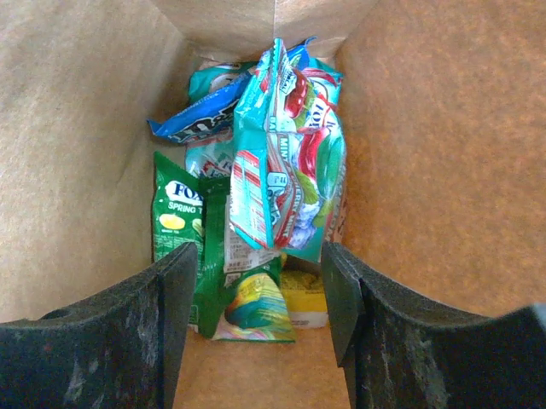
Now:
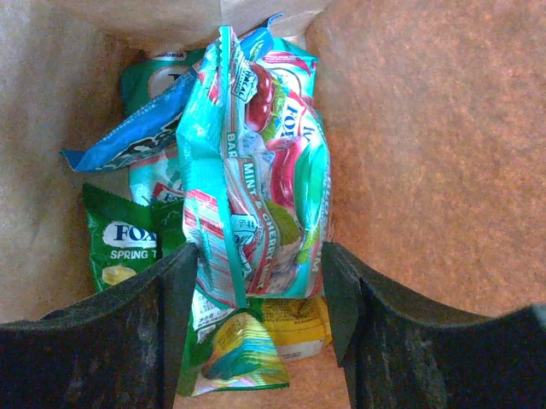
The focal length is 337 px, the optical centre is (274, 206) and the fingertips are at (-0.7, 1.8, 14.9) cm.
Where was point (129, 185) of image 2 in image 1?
[185, 160]
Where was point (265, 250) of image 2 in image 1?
[292, 202]
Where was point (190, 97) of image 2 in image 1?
[247, 87]
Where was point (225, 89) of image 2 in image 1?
[273, 82]
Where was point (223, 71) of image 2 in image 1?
[274, 69]
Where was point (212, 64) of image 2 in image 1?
[265, 64]
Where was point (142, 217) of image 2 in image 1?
[193, 185]
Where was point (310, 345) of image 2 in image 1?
[317, 316]
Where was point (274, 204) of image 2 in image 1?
[300, 172]
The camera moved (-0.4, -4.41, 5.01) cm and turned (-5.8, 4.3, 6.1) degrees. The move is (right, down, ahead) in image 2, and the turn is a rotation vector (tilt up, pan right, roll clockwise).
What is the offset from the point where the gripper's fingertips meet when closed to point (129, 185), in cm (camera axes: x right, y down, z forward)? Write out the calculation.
In image 1: (185, 160)
Lens distortion: small
Corrected for the turn = (185, 160) rotated by (5.8, -4.3, -6.1) degrees = (149, 135)
Shift in y = 135 - 185 = -50 px
Pixels from centre = 135 - 206 = -71 px
Depth = (focal length · move down - pixels from centre · move ahead) / shift = (337 · (-4.41) - (-71) · 5.01) / (-50) = (-1486.17 - (-355.71)) / (-50) = -1130.46 / (-50) = 22.6 cm
Right of the camera = (x - centre x) · depth / focal length = (129 - 274) · 22.6 / 337 = -9.7 cm
Down from the camera = (y - centre y) · depth / focal length = (185 - 206) · 22.6 / 337 = -1.4 cm
From the fingertips = (right, down, depth) - fingertips = (-9.7, -1.4, 22.6) - (-0.7, 1.8, 14.9) = (-9.0, -3.2, 7.7) cm
Would closing now pinch that exact spot? no
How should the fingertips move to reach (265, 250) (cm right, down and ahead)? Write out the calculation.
In image 1: (292, 202)
Lens distortion: small
Corrected for the turn = (292, 202) rotated by (5.8, -4.3, -6.1) degrees = (264, 167)
Shift in y = 167 - 250 = -83 px
Pixels from centre = 167 - 206 = -39 px
Depth = (focal length · move down - pixels from centre · move ahead) / shift = (337 · (-4.41) - (-39) · 5.01) / (-83) = (-1486.17 - (-195.39)) / (-83) = -1290.78 / (-83) = 15.6 cm
Right of the camera = (x - centre x) · depth / focal length = (265 - 274) · 15.6 / 337 = -0.4 cm
Down from the camera = (y - centre y) · depth / focal length = (250 - 206) · 15.6 / 337 = 2.0 cm
From the fingertips = (right, down, depth) - fingertips = (-0.4, 2.0, 15.6) - (-0.7, 1.8, 14.9) = (0.3, 0.2, 0.7) cm
Would closing now pinch that exact spot? yes
